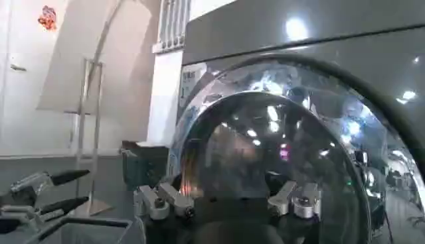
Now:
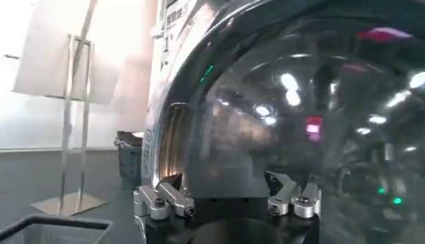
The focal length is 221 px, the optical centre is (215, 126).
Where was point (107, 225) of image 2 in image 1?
[127, 224]
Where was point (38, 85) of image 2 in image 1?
[57, 103]
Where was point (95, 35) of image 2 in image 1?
[107, 57]
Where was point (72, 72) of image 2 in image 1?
[86, 91]
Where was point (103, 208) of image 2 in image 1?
[109, 212]
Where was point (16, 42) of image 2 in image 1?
[23, 55]
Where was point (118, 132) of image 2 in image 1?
[123, 142]
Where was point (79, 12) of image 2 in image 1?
[94, 39]
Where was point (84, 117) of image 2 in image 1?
[96, 130]
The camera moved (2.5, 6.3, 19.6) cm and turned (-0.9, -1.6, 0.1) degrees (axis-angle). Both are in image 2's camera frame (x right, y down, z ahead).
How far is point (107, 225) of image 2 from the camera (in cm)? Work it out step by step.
Match in image 1: (127, 224)
Lens distortion: small
Without the rotation = (127, 224) rotated by (0.9, 1.6, -0.1) degrees = (135, 219)
Parallax in x = 135 - 107 = 28 px
Pixels from centre = 135 - 215 = -80 px
Depth = (focal length * move right - pixels from centre * move ahead) / parallax = (221 * 2.5 - (-80) * 19.6) / 28 = (552.5 - (-1568)) / 28 = 2120.5 / 28 = 75.7 cm
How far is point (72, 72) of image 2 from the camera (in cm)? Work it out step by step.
Match in image 1: (86, 91)
Lens distortion: small
Without the rotation = (86, 91) rotated by (0.9, 1.6, -0.1) degrees = (94, 88)
Parallax in x = 94 - 72 = 22 px
Pixels from centre = 94 - 215 = -121 px
Depth = (focal length * move right - pixels from centre * move ahead) / parallax = (221 * 2.5 - (-121) * 19.6) / 22 = (552.5 - (-2371.6)) / 22 = 2924.1 / 22 = 132.9 cm
